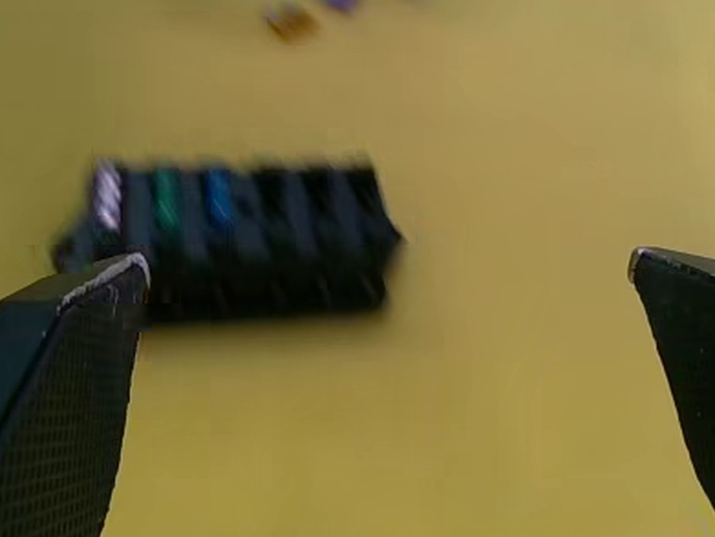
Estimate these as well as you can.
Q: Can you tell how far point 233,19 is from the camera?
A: Approx. 283 mm
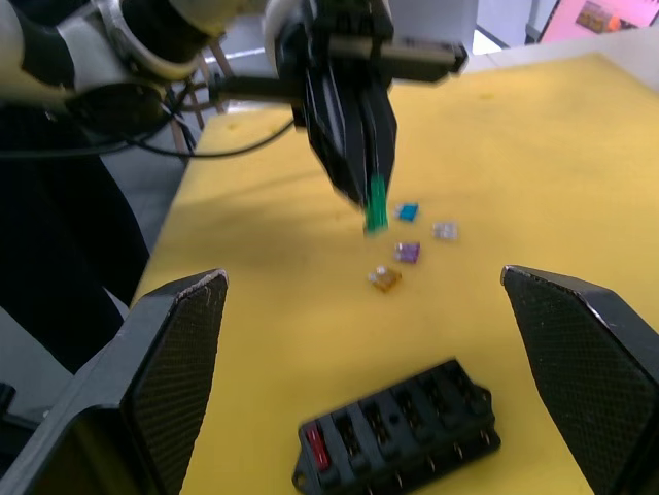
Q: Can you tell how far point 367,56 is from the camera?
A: Approx. 174 mm
